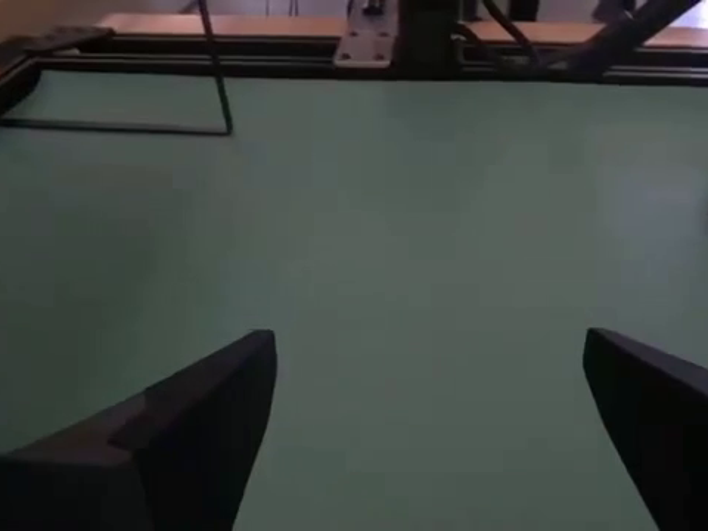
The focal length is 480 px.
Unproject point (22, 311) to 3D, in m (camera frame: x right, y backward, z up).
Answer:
(-0.182, -0.274, -0.026)

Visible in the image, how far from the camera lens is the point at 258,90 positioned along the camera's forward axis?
17.44 inches

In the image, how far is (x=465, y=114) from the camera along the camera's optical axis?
397 mm

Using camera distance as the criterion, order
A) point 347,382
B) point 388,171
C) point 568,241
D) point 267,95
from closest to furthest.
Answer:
point 347,382
point 568,241
point 388,171
point 267,95

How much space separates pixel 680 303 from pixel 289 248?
0.739ft

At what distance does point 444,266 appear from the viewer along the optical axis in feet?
0.91

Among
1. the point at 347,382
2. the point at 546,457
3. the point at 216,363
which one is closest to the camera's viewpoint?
the point at 216,363

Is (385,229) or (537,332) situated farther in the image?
(385,229)

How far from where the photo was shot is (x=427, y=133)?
378 millimetres

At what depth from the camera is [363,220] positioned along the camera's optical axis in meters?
0.31

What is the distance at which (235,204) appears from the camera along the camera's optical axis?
0.33 metres

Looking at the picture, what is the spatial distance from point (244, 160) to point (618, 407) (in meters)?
0.33

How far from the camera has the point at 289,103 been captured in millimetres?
423

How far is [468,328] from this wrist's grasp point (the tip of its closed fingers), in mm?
145

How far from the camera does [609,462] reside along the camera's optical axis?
0.19 meters

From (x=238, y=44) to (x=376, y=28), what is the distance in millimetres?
137

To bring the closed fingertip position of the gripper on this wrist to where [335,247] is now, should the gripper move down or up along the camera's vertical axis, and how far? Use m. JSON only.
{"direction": "up", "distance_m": 0.031}

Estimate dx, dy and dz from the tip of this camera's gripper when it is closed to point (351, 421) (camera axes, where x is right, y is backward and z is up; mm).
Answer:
(-19, -108, -50)

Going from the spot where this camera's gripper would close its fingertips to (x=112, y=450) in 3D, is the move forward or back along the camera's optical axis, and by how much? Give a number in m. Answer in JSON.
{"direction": "back", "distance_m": 0.049}

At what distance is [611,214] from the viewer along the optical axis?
0.985ft

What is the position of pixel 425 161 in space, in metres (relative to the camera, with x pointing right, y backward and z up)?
(0.054, -0.352, 0.077)

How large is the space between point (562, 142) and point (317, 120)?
0.648ft

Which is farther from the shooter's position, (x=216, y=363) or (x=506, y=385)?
(x=506, y=385)

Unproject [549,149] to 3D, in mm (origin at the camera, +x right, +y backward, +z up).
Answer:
(149, -355, 88)

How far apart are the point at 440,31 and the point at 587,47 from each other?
0.13m

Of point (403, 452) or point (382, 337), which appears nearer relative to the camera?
point (403, 452)

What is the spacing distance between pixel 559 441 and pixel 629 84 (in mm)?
364
